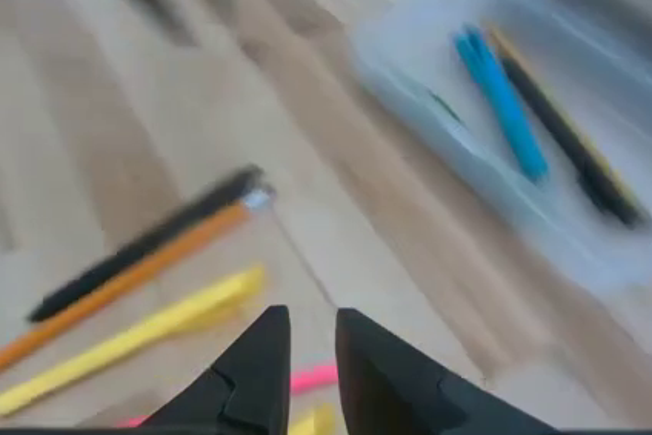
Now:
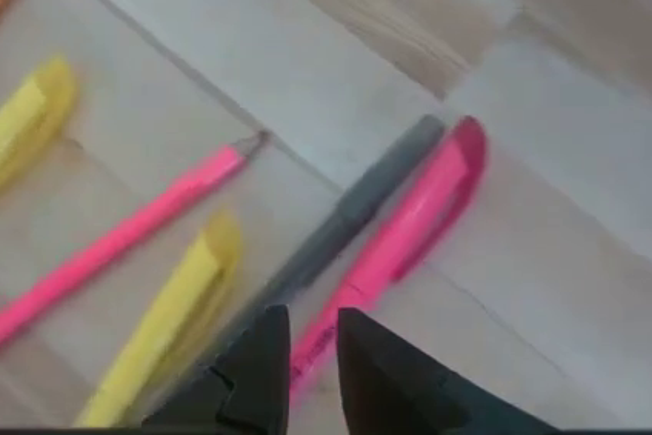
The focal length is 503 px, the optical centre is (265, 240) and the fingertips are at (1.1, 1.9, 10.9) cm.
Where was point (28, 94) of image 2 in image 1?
[233, 282]
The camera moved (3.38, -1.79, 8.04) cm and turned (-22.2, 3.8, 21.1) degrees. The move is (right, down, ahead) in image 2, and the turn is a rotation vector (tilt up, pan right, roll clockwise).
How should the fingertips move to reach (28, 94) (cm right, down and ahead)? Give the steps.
Same point in image 1: (233, 282)
Lens distortion: small
With the camera's turn undone = (233, 282) rotated by (22.2, -3.8, -21.1) degrees = (179, 102)
Disparity in x = 179 - 28 = 151 px
Pixels from centre = 179 - 265 = -86 px
Depth = (focal length * move right - pixels from centre * move ahead) / disparity = (503 * 3.38 - (-86) * 8.04) / 151 = (1700.14 - (-691.44)) / 151 = 2391.58 / 151 = 15.8 cm
Right of the camera = (x - centre x) * depth / focal length = (28 - 265) * 15.8 / 503 = -7.4 cm
Down from the camera = (y - centre y) * depth / focal length = (94 - 240) * 15.8 / 503 = -4.6 cm
Offset = (right, down, depth) - fingertips = (-7.4, -4.6, 15.8) - (1.1, 1.9, 10.9) = (-8.5, -6.5, 4.9) cm
Between the fingers? no
